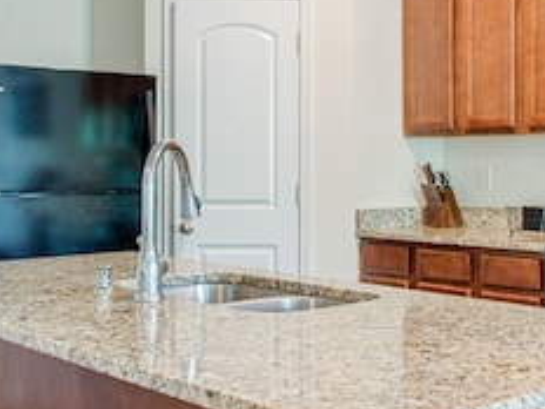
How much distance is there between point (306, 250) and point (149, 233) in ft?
7.08

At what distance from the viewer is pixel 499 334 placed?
179 centimetres

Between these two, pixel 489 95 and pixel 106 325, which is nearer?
pixel 106 325

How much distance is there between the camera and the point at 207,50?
4513mm

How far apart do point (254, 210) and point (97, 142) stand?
802 millimetres

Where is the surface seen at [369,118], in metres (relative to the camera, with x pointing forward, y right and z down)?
(4.54, 0.47, -0.42)

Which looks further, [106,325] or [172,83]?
[172,83]

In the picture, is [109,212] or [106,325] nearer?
[106,325]

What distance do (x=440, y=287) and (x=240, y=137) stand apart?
3.85 ft

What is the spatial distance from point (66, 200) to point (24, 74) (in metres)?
0.56

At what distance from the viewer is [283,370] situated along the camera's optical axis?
151cm

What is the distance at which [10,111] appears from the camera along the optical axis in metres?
3.94

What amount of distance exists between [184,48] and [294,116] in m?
0.61

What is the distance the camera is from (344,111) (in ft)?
14.6

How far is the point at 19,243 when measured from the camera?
3.99 m

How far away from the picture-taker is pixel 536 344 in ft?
5.53

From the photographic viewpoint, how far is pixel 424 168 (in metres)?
4.79

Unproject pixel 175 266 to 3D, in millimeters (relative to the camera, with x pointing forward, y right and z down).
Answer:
(2942, -291, 186)

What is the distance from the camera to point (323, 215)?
4.48 metres

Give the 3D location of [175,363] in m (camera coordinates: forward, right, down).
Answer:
(1.60, -0.16, 0.26)

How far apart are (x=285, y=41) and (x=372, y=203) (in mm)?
885
